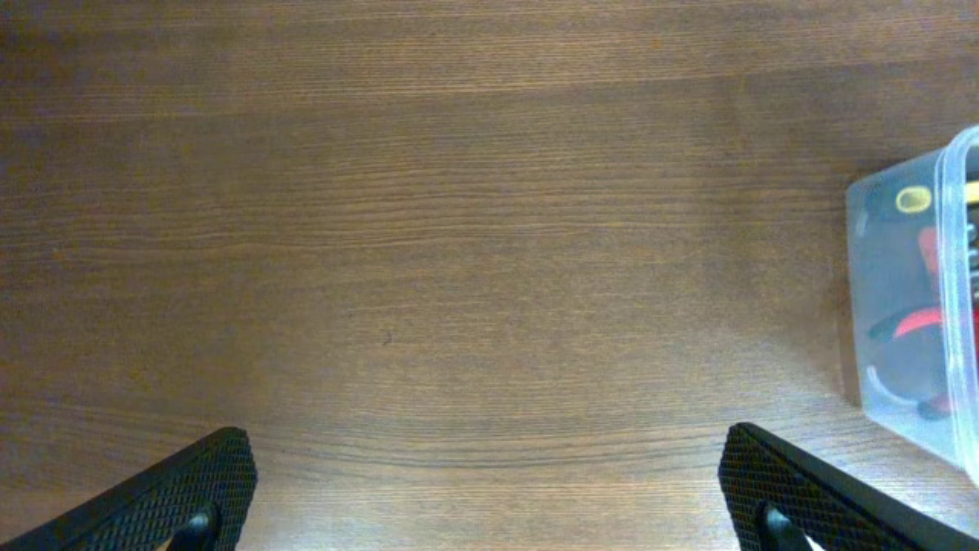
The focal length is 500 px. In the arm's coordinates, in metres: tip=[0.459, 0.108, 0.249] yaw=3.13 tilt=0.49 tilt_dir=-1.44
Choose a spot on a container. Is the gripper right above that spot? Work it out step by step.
Container: pixel (892, 337)
Spot straight below the gripper: (516, 334)
Offset right in the image ≈ 0.240 m
Offset up in the image ≈ 0.003 m
Image right, in the arm's axes = (cos(yaw), sin(yaw)) = (cos(3.13), sin(3.13)) = (-1.000, 0.012)
Image up, in the arm's axes = (-sin(yaw), cos(yaw)) = (-0.012, -1.000)
Move = offset right × image right + offset up × image up = 0.240 × (-1.000, 0.012) + 0.003 × (-0.012, -1.000) = (-0.240, 0.000) m
Goal = tip + move = (0.459, 0.108) + (-0.240, 0.000) = (0.219, 0.108) m
Distance to move = √((-0.240)² + 0.000²) = 0.240 m
Lined up (within 0.02 m)? 0.240 ≥ 0.02, so no
